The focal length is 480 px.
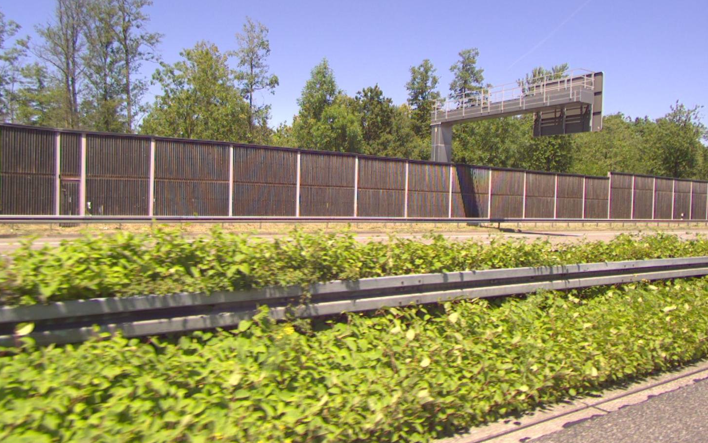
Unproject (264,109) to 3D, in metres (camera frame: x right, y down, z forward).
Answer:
(-5.37, -6.46, 28.45)

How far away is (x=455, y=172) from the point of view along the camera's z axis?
34321 millimetres

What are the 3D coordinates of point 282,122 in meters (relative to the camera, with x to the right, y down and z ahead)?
(-11.61, -15.48, 77.17)

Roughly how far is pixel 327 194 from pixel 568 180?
24075mm

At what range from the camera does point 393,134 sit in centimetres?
5015

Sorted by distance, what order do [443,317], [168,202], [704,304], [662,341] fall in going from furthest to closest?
[168,202] → [704,304] → [662,341] → [443,317]

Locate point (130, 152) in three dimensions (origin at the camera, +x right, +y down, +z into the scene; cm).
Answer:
(-1050, -309, 2175)

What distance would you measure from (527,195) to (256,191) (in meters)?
23.3

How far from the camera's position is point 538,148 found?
42559 millimetres

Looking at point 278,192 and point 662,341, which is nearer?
point 662,341

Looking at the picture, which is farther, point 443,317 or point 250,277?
point 443,317

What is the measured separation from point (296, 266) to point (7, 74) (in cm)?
2714

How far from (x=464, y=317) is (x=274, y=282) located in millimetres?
1845

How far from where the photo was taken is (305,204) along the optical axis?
27494mm

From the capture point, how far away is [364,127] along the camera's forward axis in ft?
158

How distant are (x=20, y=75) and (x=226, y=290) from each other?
27.0 metres

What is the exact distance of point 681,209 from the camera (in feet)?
180

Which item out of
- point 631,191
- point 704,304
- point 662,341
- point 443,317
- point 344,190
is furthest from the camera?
point 631,191

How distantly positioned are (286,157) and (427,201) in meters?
11.0

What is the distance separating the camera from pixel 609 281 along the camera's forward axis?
24.1 ft

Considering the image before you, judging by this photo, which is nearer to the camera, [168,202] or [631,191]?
[168,202]

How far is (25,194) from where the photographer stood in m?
19.2

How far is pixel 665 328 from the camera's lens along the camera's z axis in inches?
207
